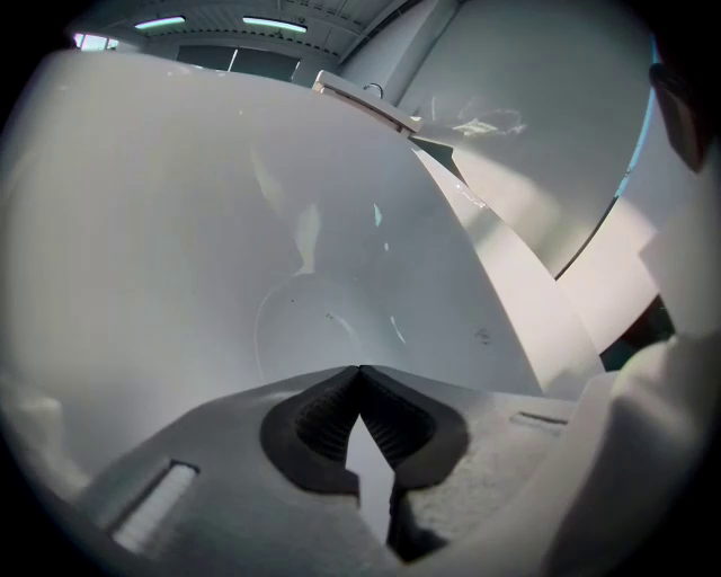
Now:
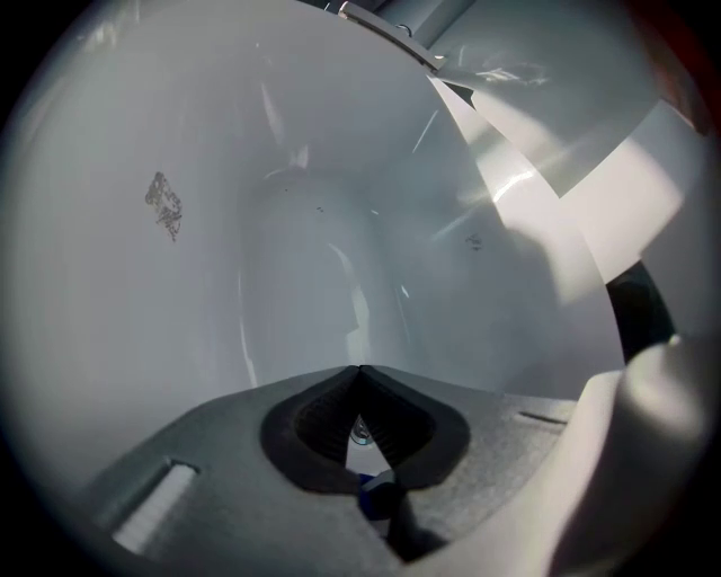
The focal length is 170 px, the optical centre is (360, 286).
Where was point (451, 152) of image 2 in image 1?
[449, 240]
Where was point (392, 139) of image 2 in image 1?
[387, 228]
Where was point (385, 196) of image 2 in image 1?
[388, 288]
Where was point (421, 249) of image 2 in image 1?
[433, 344]
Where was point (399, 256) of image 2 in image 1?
[412, 351]
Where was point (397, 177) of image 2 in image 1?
[397, 268]
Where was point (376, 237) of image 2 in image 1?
[386, 332]
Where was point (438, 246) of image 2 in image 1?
[449, 341]
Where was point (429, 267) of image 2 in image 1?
[443, 362]
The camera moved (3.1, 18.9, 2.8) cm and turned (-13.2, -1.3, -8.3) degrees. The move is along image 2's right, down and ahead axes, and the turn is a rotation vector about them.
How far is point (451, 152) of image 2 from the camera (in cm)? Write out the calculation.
In image 1: (449, 240)
Lens distortion: too large to triangulate
Depth by eye: about 38.2 cm
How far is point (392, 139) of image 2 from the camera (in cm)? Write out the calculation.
In image 1: (387, 228)
Lens distortion: too large to triangulate
Depth by eye: about 45.1 cm
